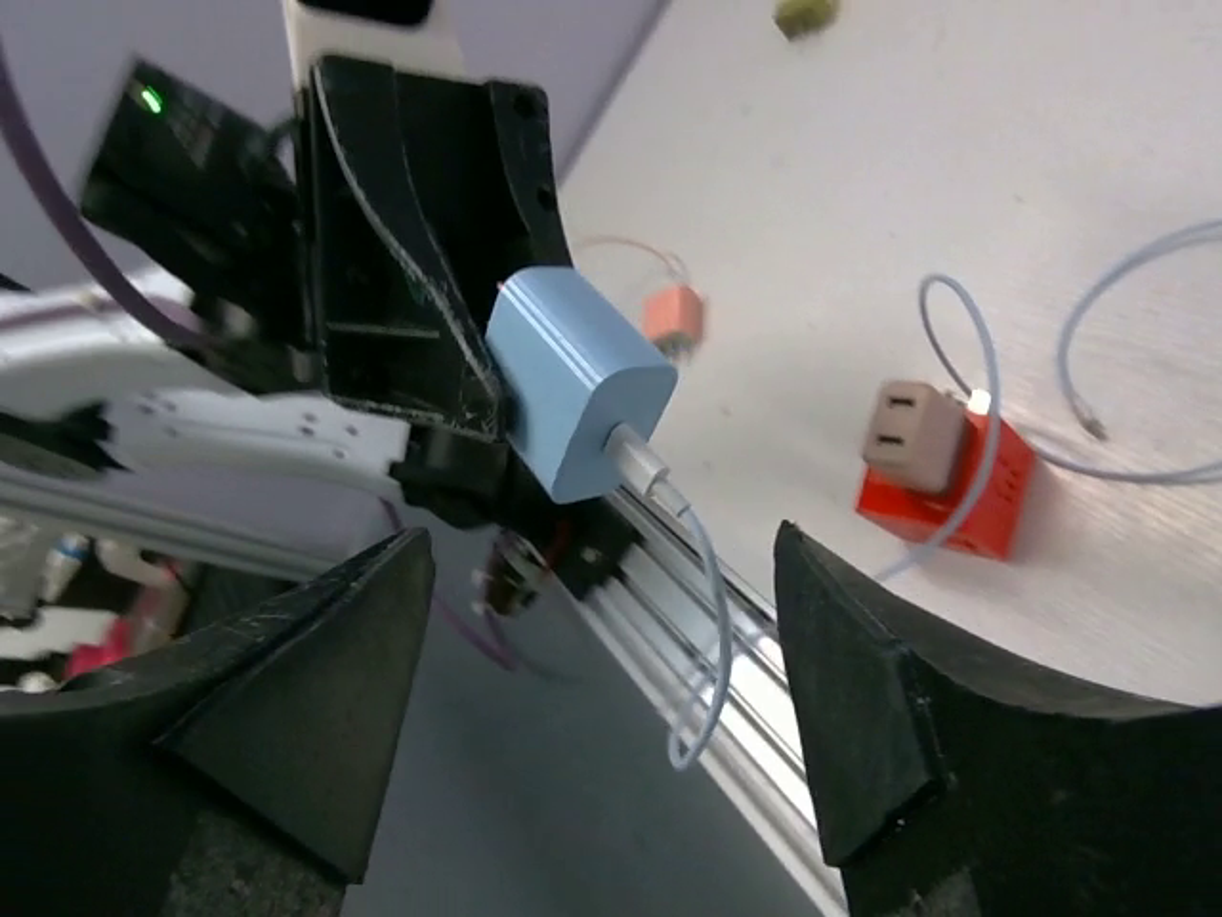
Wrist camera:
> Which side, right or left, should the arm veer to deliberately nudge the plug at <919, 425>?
right
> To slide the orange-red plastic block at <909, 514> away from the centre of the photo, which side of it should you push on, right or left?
left
